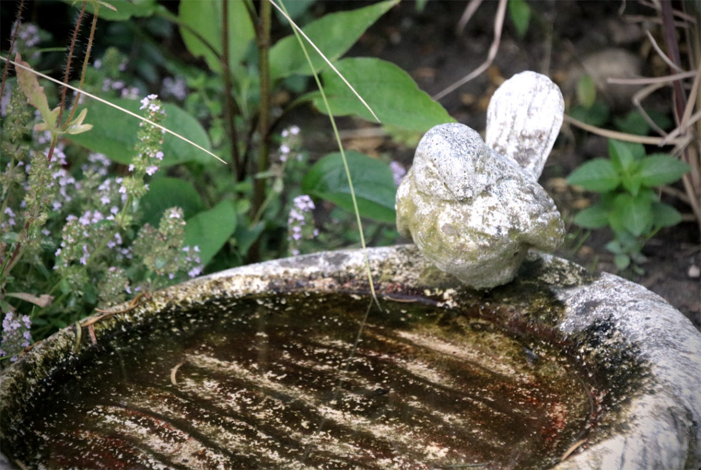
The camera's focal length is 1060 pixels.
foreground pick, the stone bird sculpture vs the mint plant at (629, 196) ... the stone bird sculpture
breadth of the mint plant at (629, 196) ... 9.4 centimetres
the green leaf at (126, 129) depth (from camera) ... 76.2 centimetres
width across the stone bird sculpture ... 9.1 centimetres
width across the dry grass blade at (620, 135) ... 0.6 centimetres
